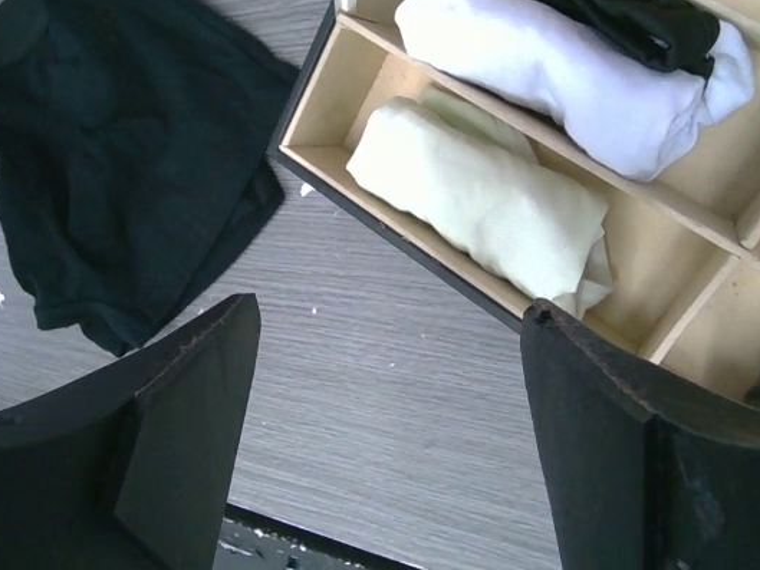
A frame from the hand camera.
Is the dark cloth at (124, 92) left or right of the robot hand? left
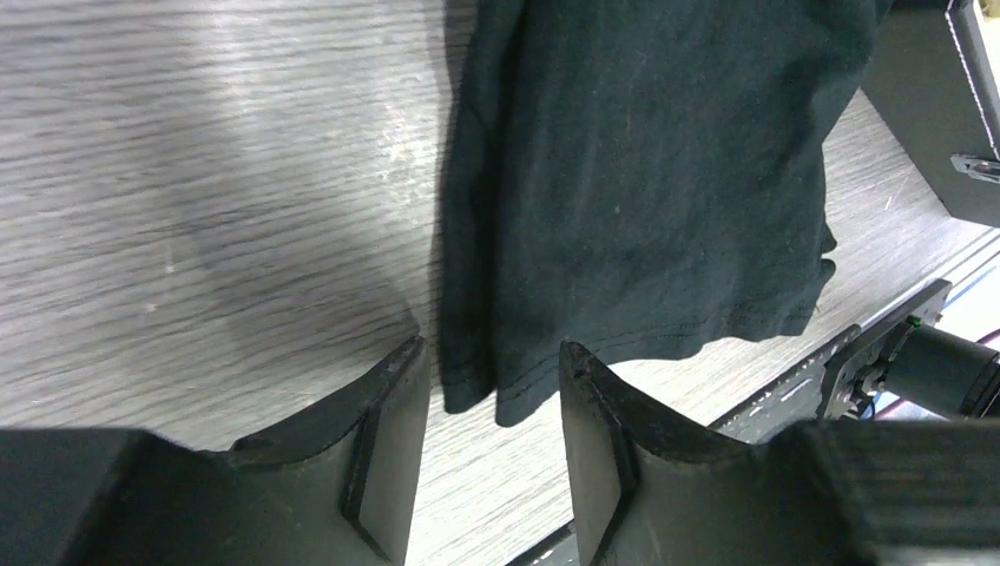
Is the dark cloth at (637, 241) left or right of the robot hand? right
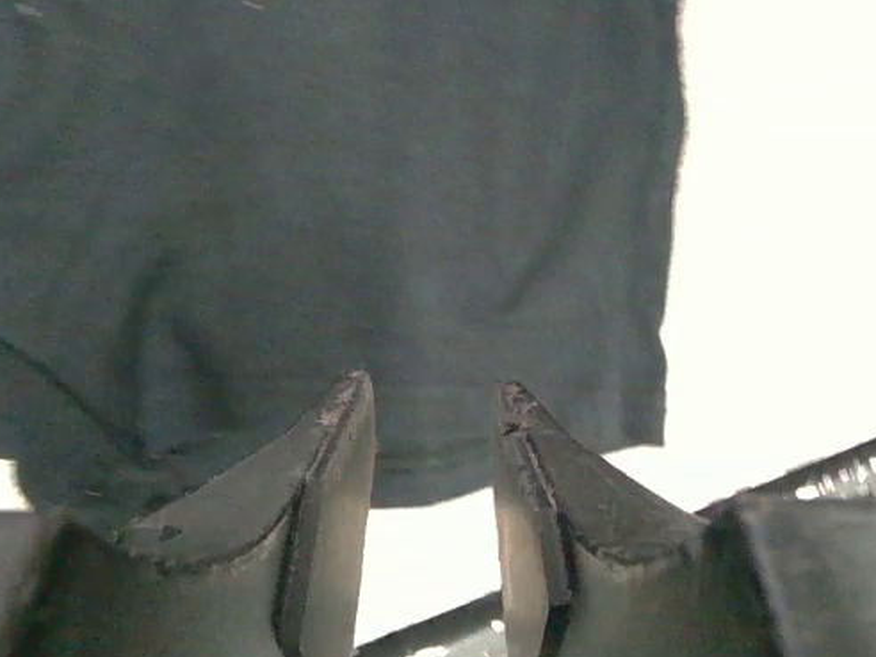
Is the dark cloth at (166, 141) left or right of the robot hand? left
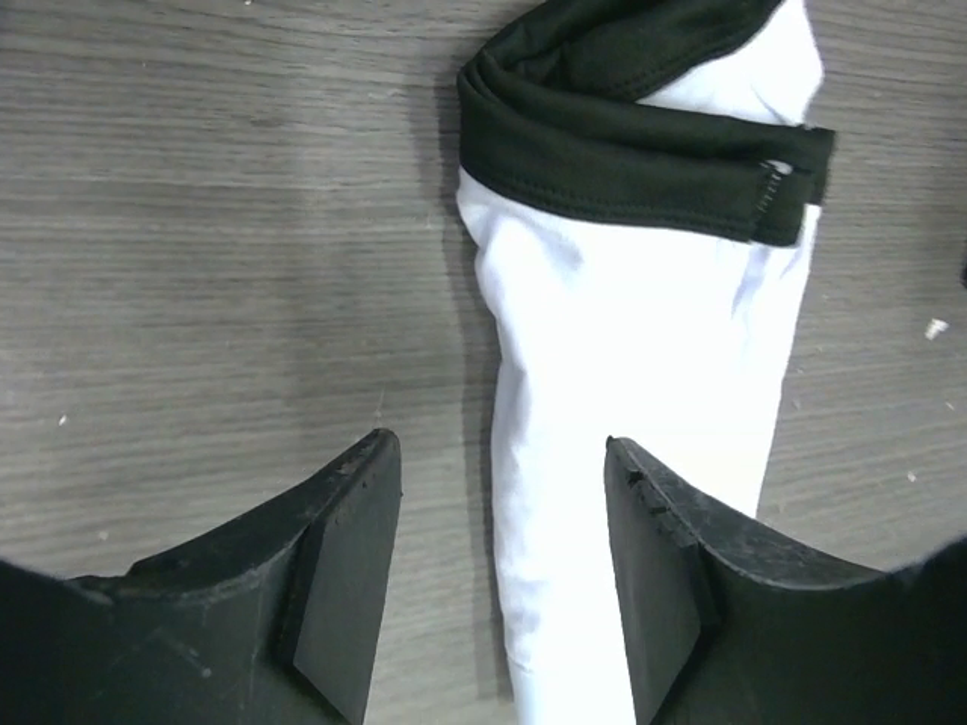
Is the black waistband at (606, 159) left or right of the robot hand? right
